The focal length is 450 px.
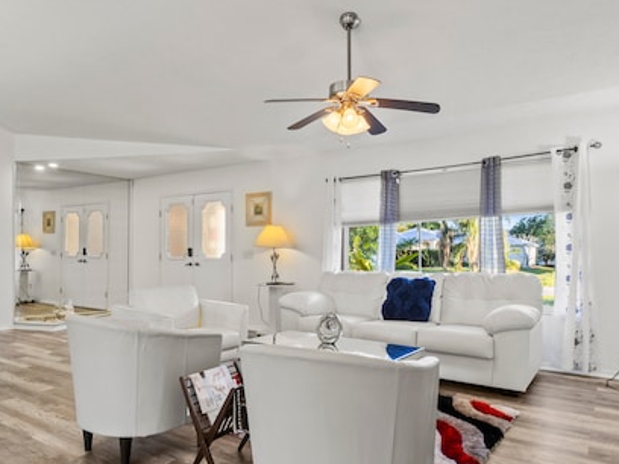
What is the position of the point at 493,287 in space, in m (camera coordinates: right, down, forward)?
(1.70, 0.52, 4.15)

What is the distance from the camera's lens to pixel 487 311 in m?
4.05

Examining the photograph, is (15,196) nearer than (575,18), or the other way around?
(575,18)

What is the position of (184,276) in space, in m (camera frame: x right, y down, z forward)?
(-2.01, 0.73, 7.08)

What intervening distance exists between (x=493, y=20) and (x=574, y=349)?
2885mm

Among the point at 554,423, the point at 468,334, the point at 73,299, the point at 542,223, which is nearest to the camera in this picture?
the point at 554,423

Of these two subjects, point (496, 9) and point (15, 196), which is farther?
point (15, 196)

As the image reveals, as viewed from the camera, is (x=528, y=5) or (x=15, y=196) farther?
(x=15, y=196)

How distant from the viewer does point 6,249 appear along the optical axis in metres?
6.19

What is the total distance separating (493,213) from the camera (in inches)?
182

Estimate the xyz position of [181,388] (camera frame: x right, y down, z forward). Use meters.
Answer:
(-0.67, 0.82, 2.24)

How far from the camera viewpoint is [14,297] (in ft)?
20.4

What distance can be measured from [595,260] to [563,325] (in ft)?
2.17

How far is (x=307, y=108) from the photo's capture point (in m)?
4.54

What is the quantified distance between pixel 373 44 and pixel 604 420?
3005mm

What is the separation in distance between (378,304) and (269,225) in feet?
7.25

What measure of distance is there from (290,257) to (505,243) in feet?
8.81

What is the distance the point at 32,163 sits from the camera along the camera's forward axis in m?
6.44

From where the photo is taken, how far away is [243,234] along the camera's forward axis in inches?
256

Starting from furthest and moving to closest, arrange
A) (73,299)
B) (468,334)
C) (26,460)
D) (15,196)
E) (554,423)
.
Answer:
(73,299) → (15,196) → (468,334) → (554,423) → (26,460)

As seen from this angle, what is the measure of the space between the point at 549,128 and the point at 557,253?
122 cm

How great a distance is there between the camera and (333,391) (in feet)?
4.47

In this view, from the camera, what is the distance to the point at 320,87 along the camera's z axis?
4096 millimetres
